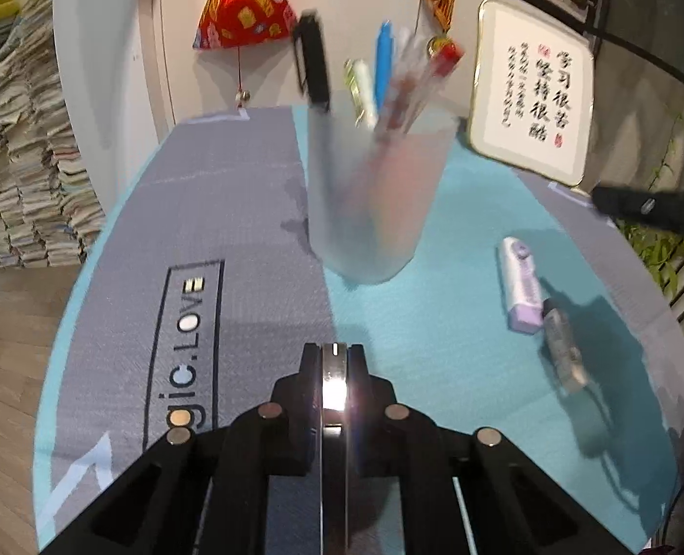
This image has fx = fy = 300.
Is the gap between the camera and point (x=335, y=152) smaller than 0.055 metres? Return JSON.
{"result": false}
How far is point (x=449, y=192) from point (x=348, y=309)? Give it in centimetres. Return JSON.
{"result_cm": 16.3}
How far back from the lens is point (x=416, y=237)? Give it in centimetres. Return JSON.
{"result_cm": 17.3}
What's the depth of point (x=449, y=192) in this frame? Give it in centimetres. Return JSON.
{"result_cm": 25.6}
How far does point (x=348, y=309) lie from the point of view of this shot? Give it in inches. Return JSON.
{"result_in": 6.5}
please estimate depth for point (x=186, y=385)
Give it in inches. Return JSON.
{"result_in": 4.9}
